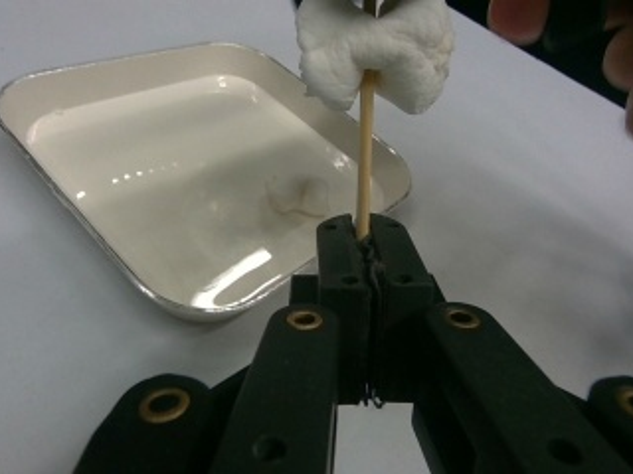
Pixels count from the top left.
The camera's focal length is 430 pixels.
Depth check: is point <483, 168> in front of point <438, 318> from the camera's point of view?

Nope

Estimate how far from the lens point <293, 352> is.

6.5cm, roughly.

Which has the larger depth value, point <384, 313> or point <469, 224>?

My answer is point <469, 224>.

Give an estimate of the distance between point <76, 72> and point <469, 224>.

I'd say 21.5cm.

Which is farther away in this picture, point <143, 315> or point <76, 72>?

Point <76, 72> is more distant.

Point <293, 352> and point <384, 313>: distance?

Approximately 2.2cm.

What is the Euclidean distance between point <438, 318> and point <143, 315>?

Approximately 11.4cm.

